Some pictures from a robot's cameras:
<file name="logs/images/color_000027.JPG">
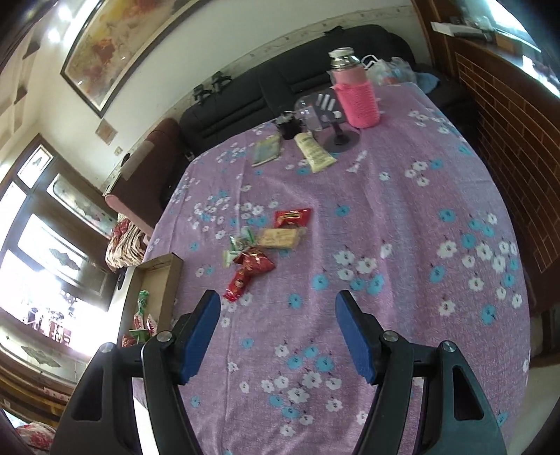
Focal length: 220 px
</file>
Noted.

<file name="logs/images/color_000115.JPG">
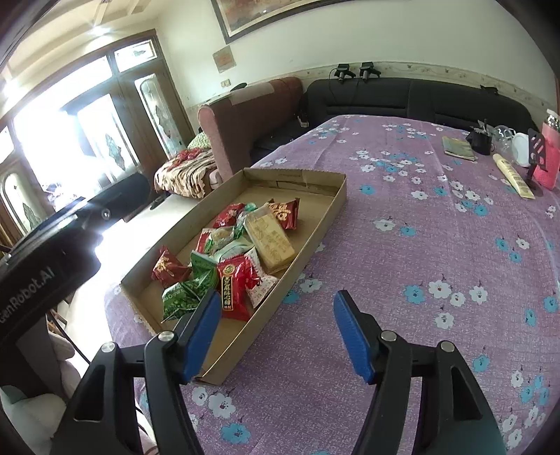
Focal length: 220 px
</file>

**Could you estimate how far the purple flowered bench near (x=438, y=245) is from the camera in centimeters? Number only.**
19.7

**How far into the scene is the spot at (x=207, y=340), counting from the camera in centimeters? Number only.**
8.5

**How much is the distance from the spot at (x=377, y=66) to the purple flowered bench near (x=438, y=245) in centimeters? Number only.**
160.1

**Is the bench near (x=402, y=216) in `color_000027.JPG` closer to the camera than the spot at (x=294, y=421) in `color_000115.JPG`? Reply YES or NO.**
NO.

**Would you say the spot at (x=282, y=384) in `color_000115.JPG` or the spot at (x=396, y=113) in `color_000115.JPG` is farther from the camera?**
spot at (x=396, y=113) in `color_000115.JPG`

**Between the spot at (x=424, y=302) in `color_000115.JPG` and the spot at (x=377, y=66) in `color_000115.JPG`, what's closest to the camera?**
spot at (x=424, y=302) in `color_000115.JPG`

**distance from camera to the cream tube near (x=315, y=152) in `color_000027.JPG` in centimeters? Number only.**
41.1

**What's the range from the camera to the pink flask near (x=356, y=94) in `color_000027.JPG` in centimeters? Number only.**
33.1

